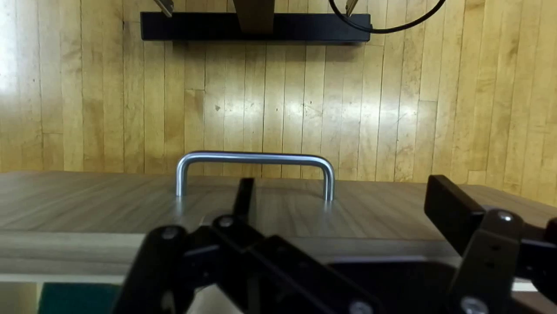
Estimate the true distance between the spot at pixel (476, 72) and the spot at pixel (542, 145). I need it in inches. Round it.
approximately 12 in

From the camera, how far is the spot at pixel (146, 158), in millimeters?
approximately 891 mm

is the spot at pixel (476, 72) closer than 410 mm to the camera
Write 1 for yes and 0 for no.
0

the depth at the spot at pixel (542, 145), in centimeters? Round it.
approximately 96 cm

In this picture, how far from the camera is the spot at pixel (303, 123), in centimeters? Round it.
approximately 91 cm

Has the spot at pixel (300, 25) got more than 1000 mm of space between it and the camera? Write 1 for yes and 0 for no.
0

